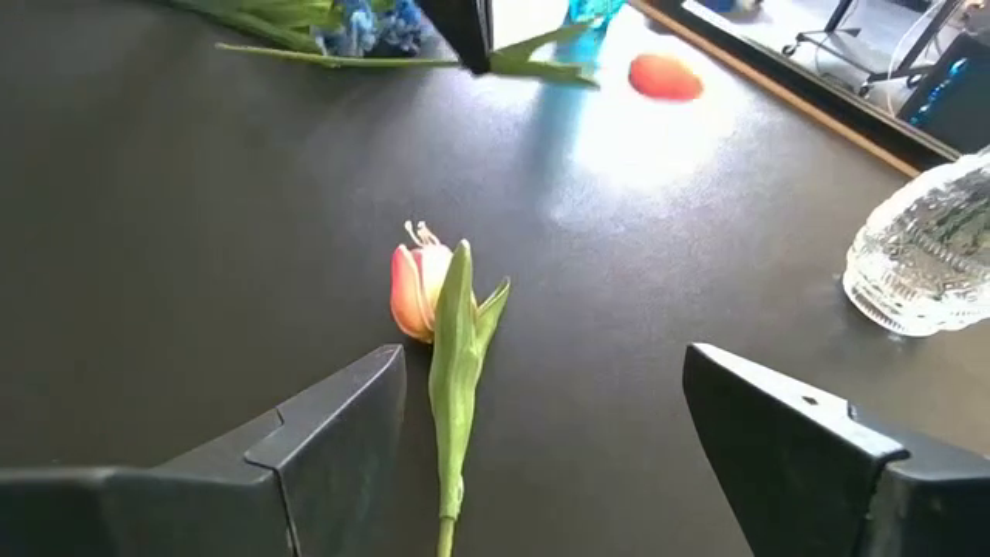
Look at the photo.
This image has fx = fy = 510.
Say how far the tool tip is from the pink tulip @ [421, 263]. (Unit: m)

Approx. 0.131m.

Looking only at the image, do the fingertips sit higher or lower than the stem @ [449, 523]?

Higher.

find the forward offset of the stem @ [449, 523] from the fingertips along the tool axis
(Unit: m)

Approx. 0.043m.

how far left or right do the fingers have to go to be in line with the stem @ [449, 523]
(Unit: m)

Left by 0.031m.

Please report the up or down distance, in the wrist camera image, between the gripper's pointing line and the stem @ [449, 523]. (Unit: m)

Down by 0.090m.

